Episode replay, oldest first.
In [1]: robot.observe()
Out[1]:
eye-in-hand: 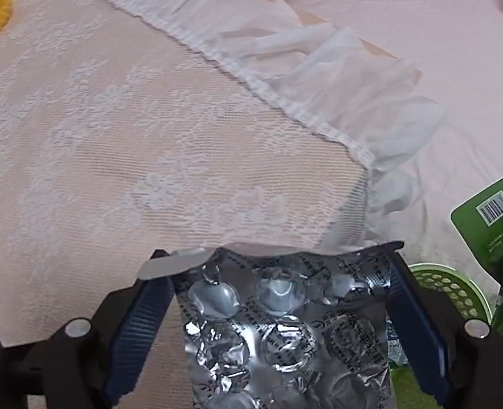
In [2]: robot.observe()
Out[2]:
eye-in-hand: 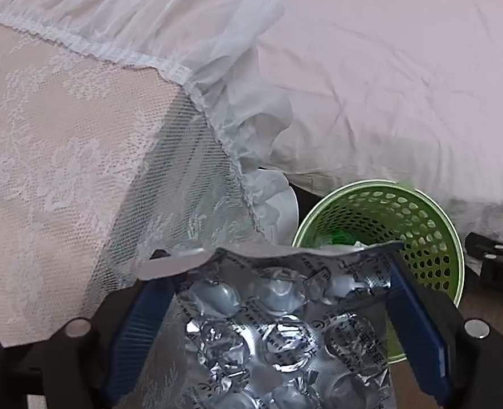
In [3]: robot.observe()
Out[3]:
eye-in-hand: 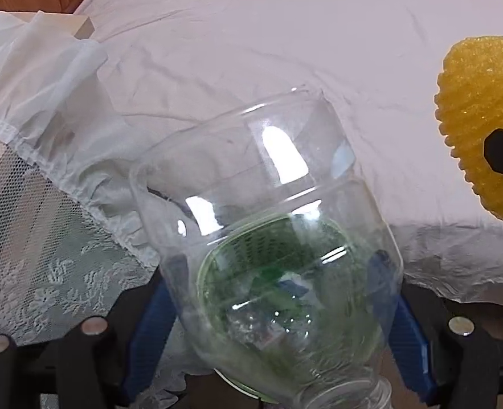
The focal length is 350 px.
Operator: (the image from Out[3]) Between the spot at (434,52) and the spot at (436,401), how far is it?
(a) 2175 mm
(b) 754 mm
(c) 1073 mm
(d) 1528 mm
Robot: b
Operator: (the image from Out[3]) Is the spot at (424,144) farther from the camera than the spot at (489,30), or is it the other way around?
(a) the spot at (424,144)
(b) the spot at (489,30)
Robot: b
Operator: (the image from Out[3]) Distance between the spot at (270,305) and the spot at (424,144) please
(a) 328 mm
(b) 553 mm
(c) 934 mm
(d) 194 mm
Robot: b
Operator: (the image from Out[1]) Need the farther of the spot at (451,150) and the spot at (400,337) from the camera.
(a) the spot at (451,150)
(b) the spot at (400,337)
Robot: a
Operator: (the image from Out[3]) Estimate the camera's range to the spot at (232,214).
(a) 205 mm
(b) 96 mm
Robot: b
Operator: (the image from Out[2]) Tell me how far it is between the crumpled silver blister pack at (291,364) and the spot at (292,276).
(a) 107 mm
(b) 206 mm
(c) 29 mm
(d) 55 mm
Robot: c
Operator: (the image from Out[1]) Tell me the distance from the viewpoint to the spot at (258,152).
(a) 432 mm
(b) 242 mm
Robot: b
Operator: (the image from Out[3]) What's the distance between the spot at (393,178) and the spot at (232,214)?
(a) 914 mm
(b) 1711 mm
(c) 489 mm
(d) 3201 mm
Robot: c
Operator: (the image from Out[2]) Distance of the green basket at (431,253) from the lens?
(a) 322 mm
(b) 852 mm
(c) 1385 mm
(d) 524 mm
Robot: d
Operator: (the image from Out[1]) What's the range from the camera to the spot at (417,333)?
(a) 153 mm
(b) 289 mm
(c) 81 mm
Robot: c
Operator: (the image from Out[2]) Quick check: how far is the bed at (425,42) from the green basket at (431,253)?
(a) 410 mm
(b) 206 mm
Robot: a
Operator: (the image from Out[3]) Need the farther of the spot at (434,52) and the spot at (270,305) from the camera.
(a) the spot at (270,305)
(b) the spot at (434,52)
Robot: b
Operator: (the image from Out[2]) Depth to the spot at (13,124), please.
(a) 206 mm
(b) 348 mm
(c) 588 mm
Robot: a
